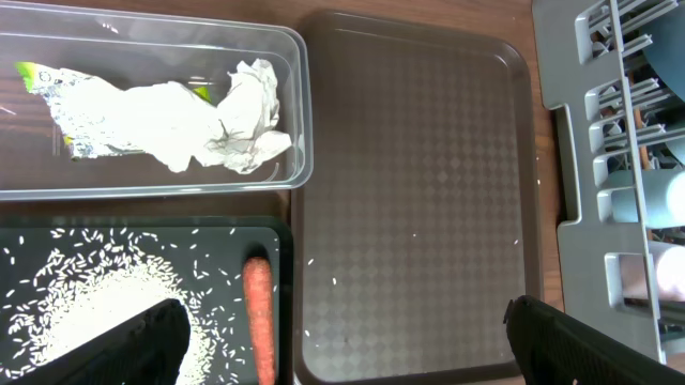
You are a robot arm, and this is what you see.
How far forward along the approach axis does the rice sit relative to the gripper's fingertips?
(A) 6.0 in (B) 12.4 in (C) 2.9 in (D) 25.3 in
A
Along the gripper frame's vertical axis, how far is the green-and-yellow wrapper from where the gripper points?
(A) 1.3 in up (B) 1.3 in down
A
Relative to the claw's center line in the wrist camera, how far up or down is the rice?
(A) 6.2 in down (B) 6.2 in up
A
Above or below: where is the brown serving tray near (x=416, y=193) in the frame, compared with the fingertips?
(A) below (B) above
B
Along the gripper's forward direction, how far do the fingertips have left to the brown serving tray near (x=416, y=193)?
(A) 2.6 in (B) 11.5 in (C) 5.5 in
B
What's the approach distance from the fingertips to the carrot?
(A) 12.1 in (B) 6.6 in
B
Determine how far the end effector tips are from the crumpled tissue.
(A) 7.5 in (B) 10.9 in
B
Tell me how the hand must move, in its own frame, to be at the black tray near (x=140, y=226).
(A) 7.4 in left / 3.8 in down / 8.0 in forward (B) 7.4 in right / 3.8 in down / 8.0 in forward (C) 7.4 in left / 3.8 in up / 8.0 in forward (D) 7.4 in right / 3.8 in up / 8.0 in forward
A
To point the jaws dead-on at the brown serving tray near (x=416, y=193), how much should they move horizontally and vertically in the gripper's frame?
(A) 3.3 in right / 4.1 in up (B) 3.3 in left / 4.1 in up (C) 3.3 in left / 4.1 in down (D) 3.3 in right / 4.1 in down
D
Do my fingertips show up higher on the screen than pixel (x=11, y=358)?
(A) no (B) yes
B
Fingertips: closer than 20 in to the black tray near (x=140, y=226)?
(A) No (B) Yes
B
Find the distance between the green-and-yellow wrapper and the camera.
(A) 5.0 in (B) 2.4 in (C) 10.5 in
C
